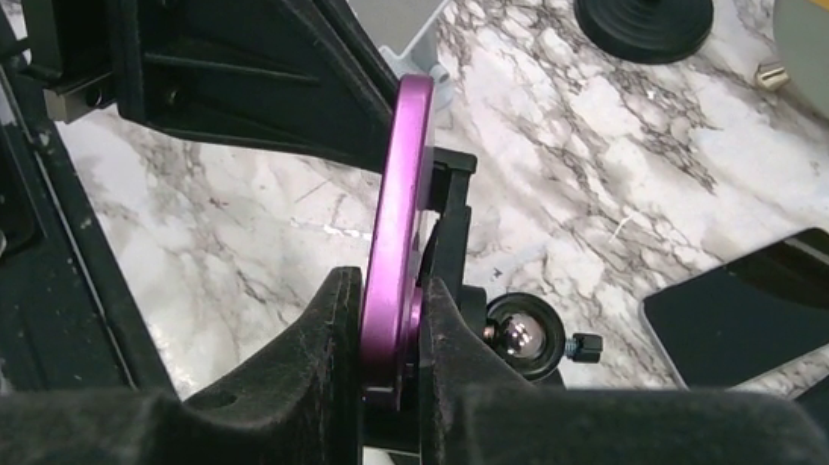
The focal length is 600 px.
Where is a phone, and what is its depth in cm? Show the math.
Location: (767, 308)
Edges: (739, 257), (783, 362)
Apparent span = sqrt((783 - 739)^2 + (362 - 257)^2) = 114 px
Physical span ≈ 6.9 cm
Distance from the camera = focal length * physical span / apparent span = 600 * 6.9 / 114 = 36.3 cm
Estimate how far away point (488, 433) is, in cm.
3.3
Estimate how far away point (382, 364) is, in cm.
10.8
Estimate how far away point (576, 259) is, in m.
0.398
